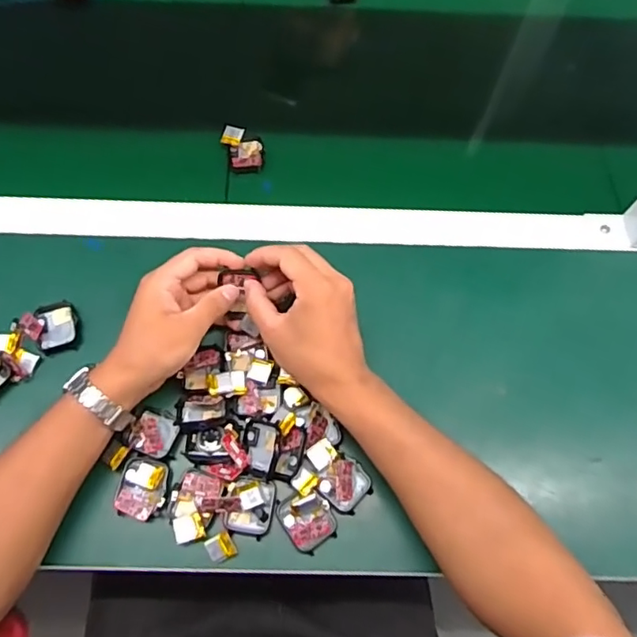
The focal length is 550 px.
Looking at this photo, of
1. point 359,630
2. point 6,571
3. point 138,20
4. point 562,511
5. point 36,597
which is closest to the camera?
point 6,571

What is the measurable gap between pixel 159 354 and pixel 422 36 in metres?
0.82

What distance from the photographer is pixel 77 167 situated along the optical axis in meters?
0.69

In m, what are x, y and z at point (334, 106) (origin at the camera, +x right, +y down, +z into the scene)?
(0.033, -0.437, 1.134)

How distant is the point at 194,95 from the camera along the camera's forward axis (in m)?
0.79

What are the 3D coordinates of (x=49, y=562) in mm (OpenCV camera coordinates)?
(-204, 185, 418)

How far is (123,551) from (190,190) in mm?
518

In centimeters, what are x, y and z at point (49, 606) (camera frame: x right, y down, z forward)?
(-49.8, 53.3, 101.9)

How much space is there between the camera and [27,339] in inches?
19.00

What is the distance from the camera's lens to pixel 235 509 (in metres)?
0.43

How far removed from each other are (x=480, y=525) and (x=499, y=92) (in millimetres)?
787

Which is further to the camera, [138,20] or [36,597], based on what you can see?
[36,597]

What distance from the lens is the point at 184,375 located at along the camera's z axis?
0.48 metres

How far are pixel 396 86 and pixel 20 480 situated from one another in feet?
3.08

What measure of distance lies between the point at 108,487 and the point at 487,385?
325 millimetres

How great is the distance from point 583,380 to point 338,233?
26.4 centimetres

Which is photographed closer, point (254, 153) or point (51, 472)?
point (51, 472)

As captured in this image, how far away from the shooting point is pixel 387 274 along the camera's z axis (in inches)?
20.49

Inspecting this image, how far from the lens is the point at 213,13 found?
728 mm

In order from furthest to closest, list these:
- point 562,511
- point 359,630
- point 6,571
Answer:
point 359,630 > point 562,511 > point 6,571

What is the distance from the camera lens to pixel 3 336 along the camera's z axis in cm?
48.8

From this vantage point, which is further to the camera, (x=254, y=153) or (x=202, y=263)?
(x=254, y=153)

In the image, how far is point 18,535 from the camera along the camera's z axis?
0.39 meters
